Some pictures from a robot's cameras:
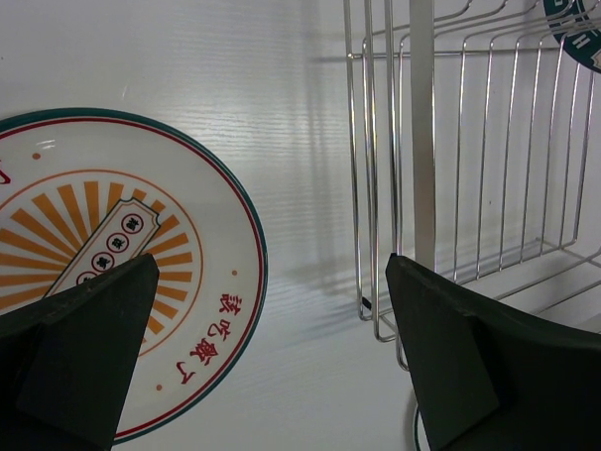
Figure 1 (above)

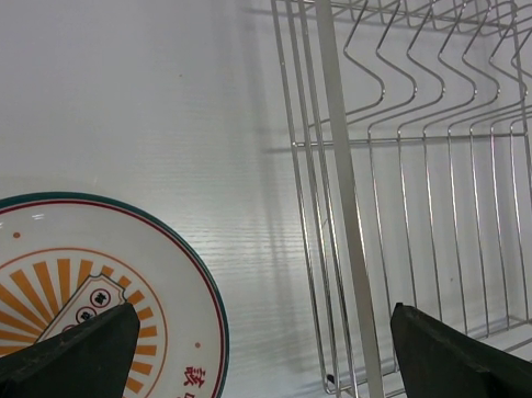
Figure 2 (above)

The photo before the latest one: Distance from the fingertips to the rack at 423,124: 101 mm.
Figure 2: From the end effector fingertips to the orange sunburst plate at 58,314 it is 178 mm.
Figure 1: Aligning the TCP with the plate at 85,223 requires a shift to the left.
